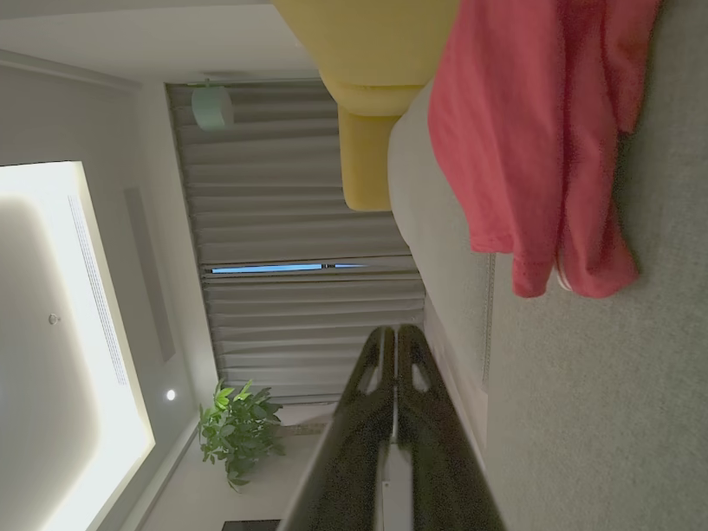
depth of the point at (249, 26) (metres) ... 1.95
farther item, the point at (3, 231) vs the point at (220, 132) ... point at (220, 132)
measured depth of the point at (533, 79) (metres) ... 0.18
